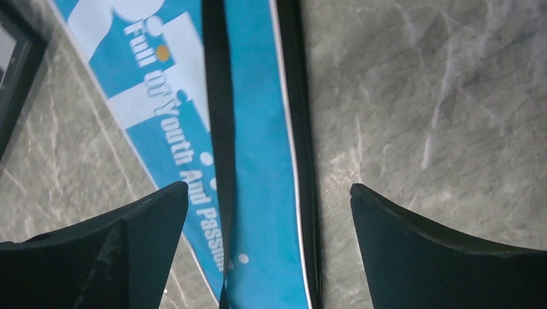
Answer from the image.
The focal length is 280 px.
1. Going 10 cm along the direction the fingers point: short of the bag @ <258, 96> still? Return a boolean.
false
